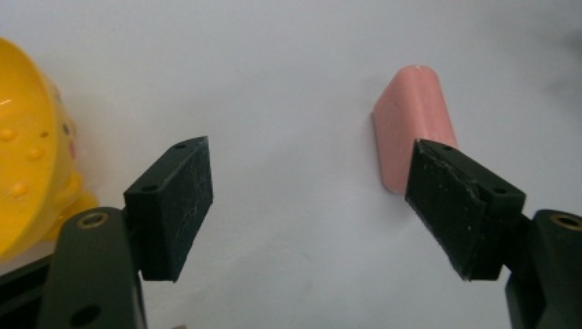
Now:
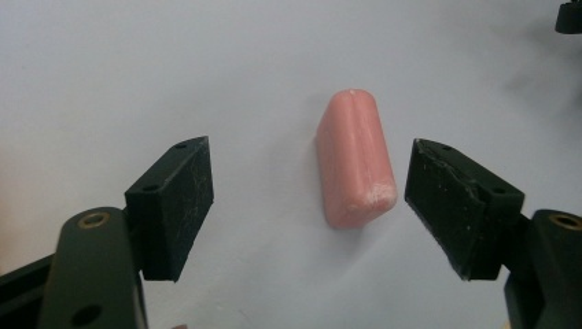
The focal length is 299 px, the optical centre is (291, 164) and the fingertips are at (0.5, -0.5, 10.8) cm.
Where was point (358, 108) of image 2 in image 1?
[424, 81]
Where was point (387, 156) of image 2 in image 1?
[450, 123]
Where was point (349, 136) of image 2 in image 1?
[416, 104]
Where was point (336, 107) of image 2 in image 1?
[403, 79]
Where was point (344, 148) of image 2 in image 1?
[411, 113]
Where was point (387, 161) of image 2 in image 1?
[450, 127]
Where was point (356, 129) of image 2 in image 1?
[422, 98]
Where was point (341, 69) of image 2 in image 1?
[393, 57]
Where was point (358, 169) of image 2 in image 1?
[426, 130]
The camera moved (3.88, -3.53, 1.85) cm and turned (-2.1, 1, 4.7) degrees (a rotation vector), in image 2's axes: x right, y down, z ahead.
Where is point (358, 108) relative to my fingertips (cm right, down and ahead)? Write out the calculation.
Match in image 1: (424, 81)
Lens distortion: small
Corrected for the turn = (424, 81) rotated by (2.1, -1, -4.7) degrees = (412, 59)
Parallax in x = 412 - 358 = 54 px
Pixels from centre = 412 - 291 = 121 px
Depth = (focal length × move right - pixels from centre × move ahead) / parallax = (299 × 3.88 - 121 × 1.85) / 54 = (1160.12 - 223.85) / 54 = 936.27 / 54 = 17.3 cm
Right of the camera = (x - centre x) × depth / focal length = (358 - 291) × 17.3 / 299 = 3.9 cm
Down from the camera = (y - centre y) × depth / focal length = (108 - 164) × 17.3 / 299 = -3.2 cm
From the fingertips = (right, down, depth) - fingertips = (3.9, -3.2, 17.3) - (0.5, -0.5, 10.8) = (3.4, -2.7, 6.5) cm
If I closed now, would that point be between the fingertips? no
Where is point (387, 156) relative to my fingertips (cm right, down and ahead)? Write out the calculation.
Match in image 1: (450, 123)
Lens distortion: small
Corrected for the turn = (450, 123) rotated by (2.1, -1, -4.7) degrees = (440, 100)
Parallax in y = 100 - 156 = -56 px
Pixels from centre = 100 - 164 = -64 px
Depth = (focal length × move down - pixels from centre × move ahead) / parallax = (299 × (-3.53) - (-64) × 1.85) / (-56) = (-1055.47 - (-118.4)) / (-56) = -937.07 / (-56) = 16.7 cm
Right of the camera = (x - centre x) × depth / focal length = (387 - 291) × 16.7 / 299 = 5.4 cm
Down from the camera = (y - centre y) × depth / focal length = (156 - 164) × 16.7 / 299 = -0.4 cm
From the fingertips = (right, down, depth) - fingertips = (5.4, -0.4, 16.7) - (0.5, -0.5, 10.8) = (4.9, 0.1, 5.9) cm
If I closed now, would that point be between the fingertips? no
